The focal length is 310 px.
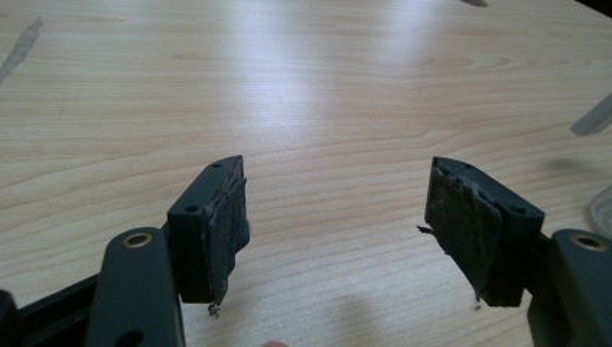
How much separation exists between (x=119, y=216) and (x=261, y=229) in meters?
0.06

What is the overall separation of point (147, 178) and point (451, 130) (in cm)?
18.3

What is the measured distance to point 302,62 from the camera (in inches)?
9.23

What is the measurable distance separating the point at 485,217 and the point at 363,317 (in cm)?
6.3

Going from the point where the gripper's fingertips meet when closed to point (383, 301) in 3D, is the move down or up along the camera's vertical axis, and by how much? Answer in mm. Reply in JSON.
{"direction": "down", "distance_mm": 47}

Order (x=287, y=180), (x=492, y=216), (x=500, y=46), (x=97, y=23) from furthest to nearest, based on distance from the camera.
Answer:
1. (x=500, y=46)
2. (x=97, y=23)
3. (x=287, y=180)
4. (x=492, y=216)

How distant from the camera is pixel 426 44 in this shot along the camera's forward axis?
0.30 m

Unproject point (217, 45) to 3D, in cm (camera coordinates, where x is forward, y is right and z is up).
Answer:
(23.2, -6.6, 9.5)

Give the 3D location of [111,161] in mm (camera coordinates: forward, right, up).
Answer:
(144, -90, 6)

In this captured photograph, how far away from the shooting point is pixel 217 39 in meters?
0.24

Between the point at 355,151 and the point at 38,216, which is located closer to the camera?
the point at 38,216

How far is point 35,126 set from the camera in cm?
15.1

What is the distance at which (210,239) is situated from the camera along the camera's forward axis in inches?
2.65

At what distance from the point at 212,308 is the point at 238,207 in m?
0.04

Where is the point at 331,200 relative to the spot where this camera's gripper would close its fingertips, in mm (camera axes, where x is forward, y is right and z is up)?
(39, 2, -11)

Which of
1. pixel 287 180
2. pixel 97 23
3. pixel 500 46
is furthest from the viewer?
pixel 500 46

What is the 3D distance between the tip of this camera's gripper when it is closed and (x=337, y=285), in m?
0.04

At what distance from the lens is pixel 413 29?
0.32 meters

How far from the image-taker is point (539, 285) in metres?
0.07

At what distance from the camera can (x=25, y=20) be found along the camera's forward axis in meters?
0.21

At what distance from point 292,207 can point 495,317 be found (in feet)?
0.31

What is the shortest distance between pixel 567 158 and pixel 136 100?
0.28 meters

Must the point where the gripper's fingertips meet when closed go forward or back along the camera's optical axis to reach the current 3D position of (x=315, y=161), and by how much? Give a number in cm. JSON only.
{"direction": "forward", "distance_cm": 5.5}

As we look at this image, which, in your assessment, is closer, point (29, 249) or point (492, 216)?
point (492, 216)

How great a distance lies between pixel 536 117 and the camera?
0.24 m

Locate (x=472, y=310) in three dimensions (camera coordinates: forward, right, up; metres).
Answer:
(0.124, 0.067, -0.054)

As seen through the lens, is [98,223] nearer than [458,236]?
No
